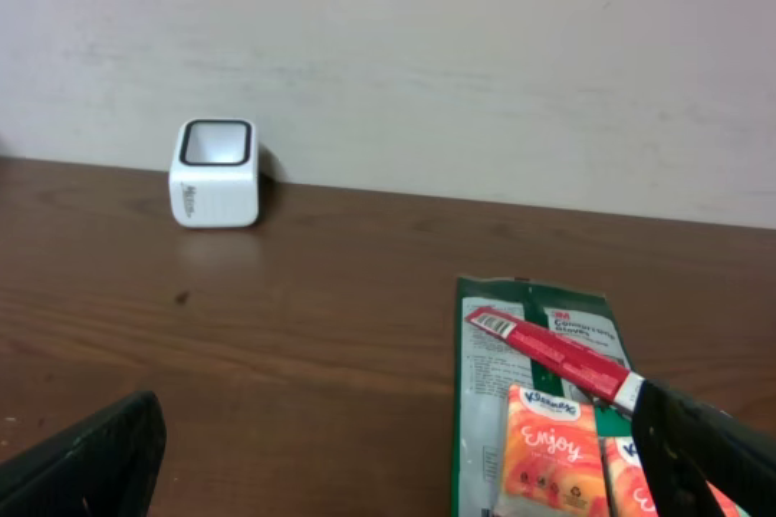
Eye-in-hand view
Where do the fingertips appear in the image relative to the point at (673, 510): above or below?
above
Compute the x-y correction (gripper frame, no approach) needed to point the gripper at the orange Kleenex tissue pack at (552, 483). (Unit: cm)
right 7.9 and down 12.2
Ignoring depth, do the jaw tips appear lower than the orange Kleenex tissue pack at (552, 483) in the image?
no
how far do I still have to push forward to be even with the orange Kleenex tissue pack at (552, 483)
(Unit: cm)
8.8
